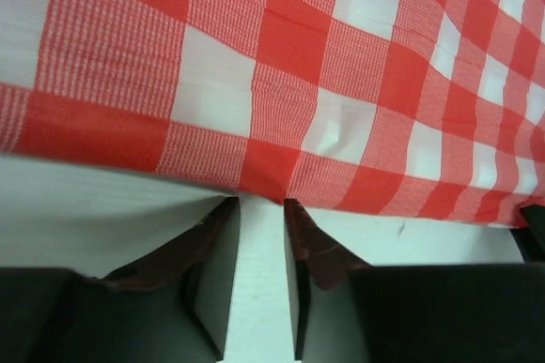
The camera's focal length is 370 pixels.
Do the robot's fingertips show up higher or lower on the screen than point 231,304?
higher

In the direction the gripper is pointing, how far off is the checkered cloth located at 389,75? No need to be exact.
~5 cm

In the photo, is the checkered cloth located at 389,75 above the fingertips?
yes

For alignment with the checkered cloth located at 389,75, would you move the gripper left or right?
right

